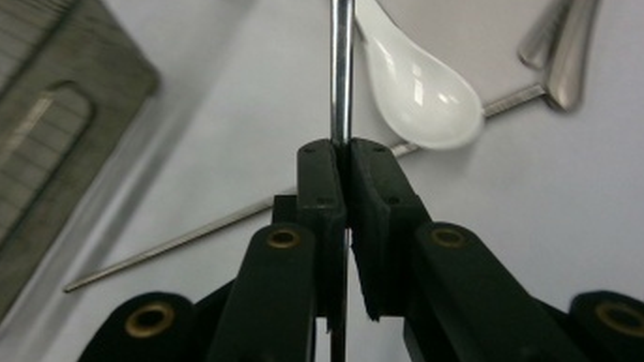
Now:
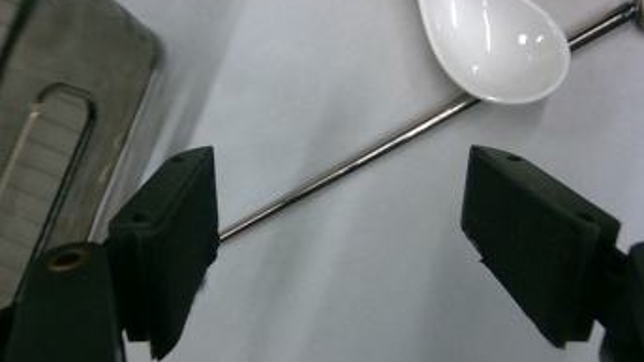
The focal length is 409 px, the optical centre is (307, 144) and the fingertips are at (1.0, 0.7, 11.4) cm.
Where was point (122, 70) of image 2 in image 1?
[123, 90]
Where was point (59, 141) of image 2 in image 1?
[65, 124]
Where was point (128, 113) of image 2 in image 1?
[121, 125]
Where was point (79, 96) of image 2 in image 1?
[86, 97]
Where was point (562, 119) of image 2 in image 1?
[485, 172]
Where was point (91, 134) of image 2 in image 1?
[90, 125]
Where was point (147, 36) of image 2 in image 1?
[150, 69]
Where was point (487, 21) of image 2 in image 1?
[421, 85]
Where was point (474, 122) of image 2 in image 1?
[411, 166]
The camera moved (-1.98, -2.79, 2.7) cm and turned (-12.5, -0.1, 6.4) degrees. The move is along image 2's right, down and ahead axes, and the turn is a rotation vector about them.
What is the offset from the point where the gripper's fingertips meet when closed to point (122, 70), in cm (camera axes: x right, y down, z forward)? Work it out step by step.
Same point in image 1: (123, 90)
Lens distortion: small
Corrected for the turn = (123, 90) rotated by (12.5, 0.1, -6.4) degrees = (105, 18)
Disparity in y = 18 - 70 = -52 px
Pixels from centre = 18 - 144 = -126 px
Depth = (focal length × move down - pixels from centre × move ahead) / disparity = (409 × (-2.79) - (-126) × 2.7) / (-52) = (-1141.11 - (-340.2)) / (-52) = -800.91 / (-52) = 15.4 cm
Right of the camera = (x - centre x) × depth / focal length = (122 - 307) × 15.4 / 409 = -7.0 cm
Down from the camera = (y - centre y) × depth / focal length = (70 - 144) × 15.4 / 409 = -2.8 cm
Offset = (right, down, depth) - fingertips = (-7.0, -2.8, 15.4) - (1.0, 0.7, 11.4) = (-8.0, -3.5, 4.0) cm
If I closed now, would that point be between the fingertips? no
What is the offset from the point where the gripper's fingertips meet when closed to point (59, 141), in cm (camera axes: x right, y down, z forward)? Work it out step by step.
Same point in image 1: (65, 124)
Lens distortion: small
Corrected for the turn = (65, 124) rotated by (12.5, 0.1, -6.4) degrees = (53, 61)
Disparity in y = 61 - 141 = -80 px
Pixels from centre = 61 - 144 = -83 px
Depth = (focal length × move down - pixels from centre × move ahead) / disparity = (409 × (-2.79) - (-83) × 2.7) / (-80) = (-1141.11 - (-224.1)) / (-80) = -917.01 / (-80) = 11.5 cm
Right of the camera = (x - centre x) × depth / focal length = (59 - 307) × 11.5 / 409 = -7.0 cm
Down from the camera = (y - centre y) × depth / focal length = (141 - 144) × 11.5 / 409 = -0.1 cm
Offset = (right, down, depth) - fingertips = (-7.0, -0.1, 11.5) - (1.0, 0.7, 11.4) = (-8.0, -0.8, 0.1) cm
If I closed now, would that point be between the fingertips? no
